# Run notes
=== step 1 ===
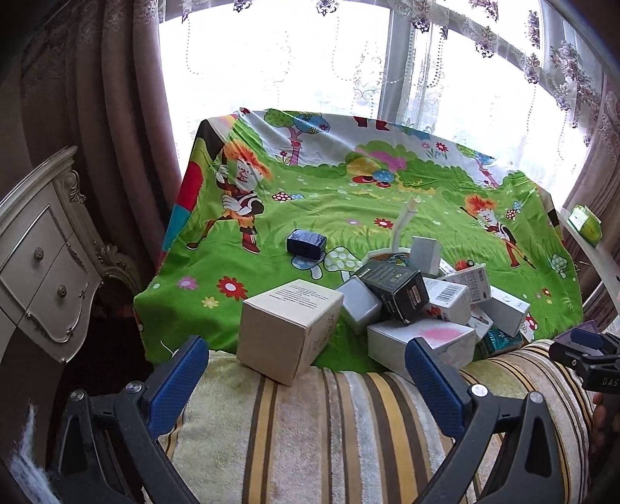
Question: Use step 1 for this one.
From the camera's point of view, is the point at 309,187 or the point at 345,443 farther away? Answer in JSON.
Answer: {"answer": "point at 309,187"}

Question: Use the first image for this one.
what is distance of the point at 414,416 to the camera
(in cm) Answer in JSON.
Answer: {"answer_cm": 12.7}

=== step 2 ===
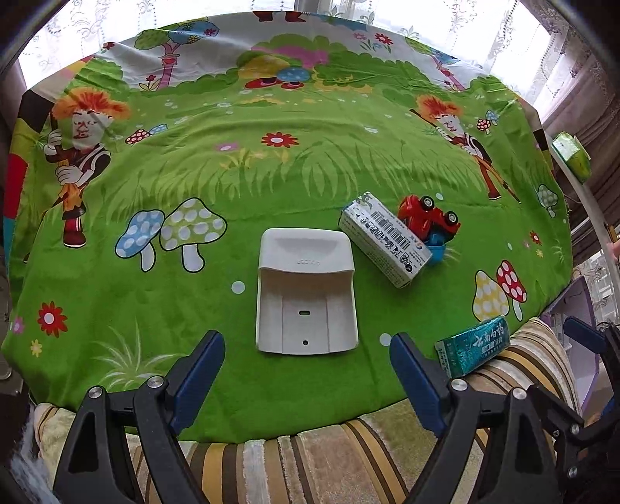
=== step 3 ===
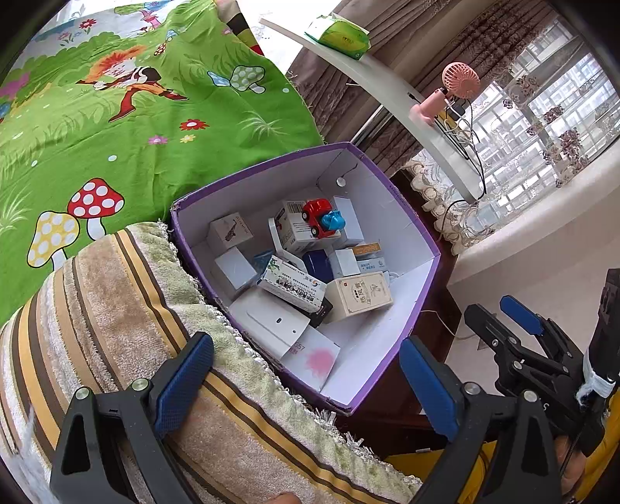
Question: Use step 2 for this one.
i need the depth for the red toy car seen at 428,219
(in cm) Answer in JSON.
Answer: {"answer_cm": 17.8}

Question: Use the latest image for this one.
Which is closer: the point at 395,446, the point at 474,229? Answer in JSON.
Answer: {"answer": "point at 395,446"}

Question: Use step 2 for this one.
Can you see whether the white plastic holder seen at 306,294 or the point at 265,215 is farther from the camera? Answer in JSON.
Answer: {"answer": "point at 265,215"}

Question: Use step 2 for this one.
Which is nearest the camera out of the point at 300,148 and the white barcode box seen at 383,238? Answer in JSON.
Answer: {"answer": "white barcode box seen at 383,238"}

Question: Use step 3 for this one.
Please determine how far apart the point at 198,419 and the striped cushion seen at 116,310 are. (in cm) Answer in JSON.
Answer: {"answer_cm": 6.1}

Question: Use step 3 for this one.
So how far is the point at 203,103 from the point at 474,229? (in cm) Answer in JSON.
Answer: {"answer_cm": 164.2}

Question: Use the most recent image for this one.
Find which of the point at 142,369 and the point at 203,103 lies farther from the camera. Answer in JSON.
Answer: {"answer": "point at 203,103"}

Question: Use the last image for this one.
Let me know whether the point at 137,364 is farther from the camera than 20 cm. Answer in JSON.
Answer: {"answer": false}

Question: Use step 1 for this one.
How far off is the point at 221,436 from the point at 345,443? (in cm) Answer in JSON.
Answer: {"answer_cm": 7.8}

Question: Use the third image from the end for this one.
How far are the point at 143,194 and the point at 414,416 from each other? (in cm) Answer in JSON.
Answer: {"answer_cm": 66.5}

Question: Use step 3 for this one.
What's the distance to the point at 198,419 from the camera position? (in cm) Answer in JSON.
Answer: {"answer_cm": 7.3}

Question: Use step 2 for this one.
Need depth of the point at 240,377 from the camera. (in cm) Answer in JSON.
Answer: {"answer_cm": 13.9}

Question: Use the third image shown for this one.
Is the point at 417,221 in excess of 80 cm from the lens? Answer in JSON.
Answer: {"answer": false}

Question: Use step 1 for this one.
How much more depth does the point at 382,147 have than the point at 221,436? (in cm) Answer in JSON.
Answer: {"answer_cm": 44.8}

